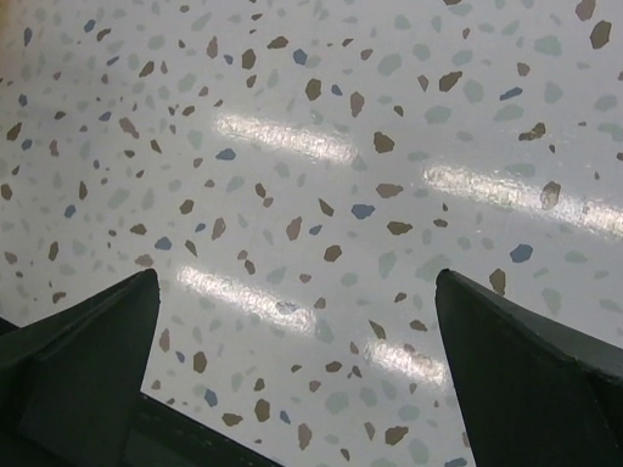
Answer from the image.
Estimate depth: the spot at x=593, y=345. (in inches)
3.5 in

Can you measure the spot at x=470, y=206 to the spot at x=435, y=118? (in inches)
2.9 in

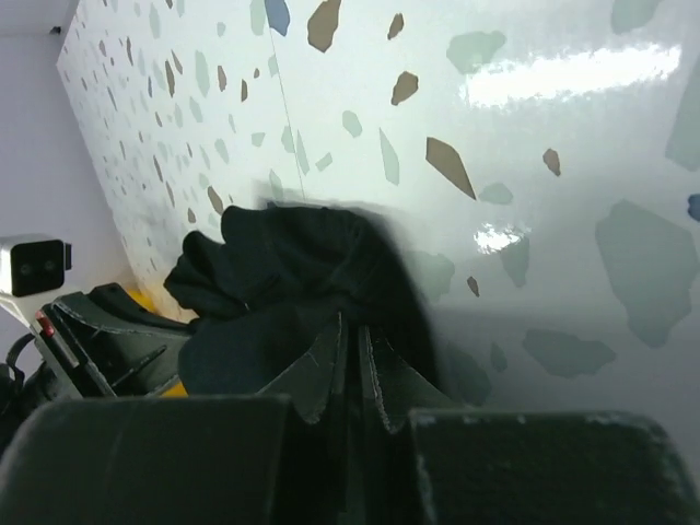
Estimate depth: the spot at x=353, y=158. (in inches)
5.0 in

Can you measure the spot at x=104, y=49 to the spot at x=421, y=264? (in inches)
13.0 in

